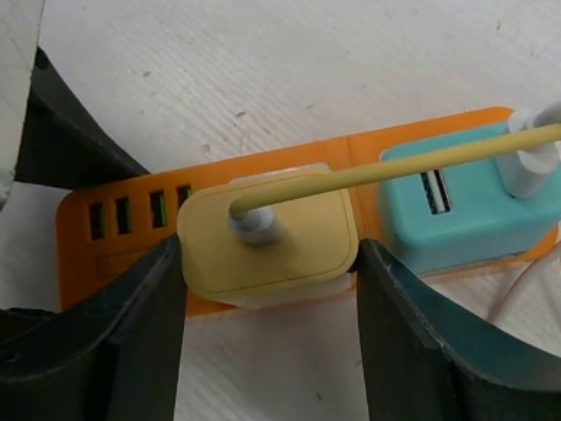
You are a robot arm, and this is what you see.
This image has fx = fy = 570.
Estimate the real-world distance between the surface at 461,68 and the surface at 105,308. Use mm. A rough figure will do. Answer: 168 millimeters.
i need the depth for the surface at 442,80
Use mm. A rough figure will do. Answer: 214 millimeters.
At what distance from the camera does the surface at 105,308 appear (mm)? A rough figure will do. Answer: 97 millimeters.
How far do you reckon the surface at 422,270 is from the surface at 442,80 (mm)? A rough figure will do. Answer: 95 millimeters.
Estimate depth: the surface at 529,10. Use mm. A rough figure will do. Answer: 213 millimeters.
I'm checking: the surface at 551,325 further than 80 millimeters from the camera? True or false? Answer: True.
